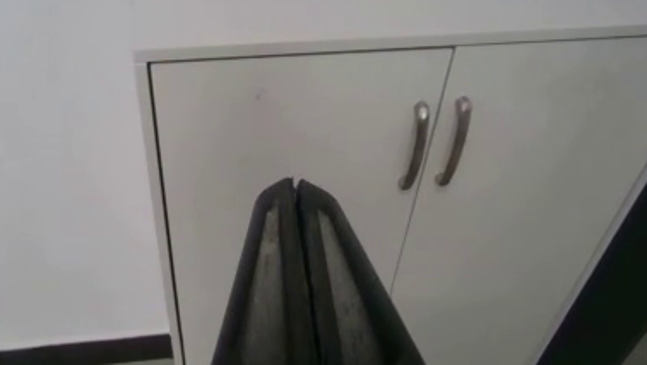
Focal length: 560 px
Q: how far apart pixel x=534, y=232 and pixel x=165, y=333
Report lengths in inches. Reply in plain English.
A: Pixel x=534, y=232 and pixel x=165, y=333 sit about 27.1 in from each other.
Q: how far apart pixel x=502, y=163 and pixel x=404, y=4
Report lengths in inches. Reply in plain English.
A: Pixel x=502, y=163 and pixel x=404, y=4 sit about 7.2 in from each other.
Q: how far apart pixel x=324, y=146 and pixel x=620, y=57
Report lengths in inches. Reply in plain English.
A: Pixel x=324, y=146 and pixel x=620, y=57 sit about 10.6 in from each other.
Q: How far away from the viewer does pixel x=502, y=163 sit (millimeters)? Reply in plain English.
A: Pixel x=502, y=163 sits 573 mm from the camera.
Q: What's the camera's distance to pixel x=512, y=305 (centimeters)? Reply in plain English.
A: Seen from the camera, pixel x=512, y=305 lies at a depth of 73.1 cm.
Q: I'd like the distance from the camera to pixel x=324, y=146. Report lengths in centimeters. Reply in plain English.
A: The z-distance from the camera to pixel x=324, y=146 is 50.1 cm.
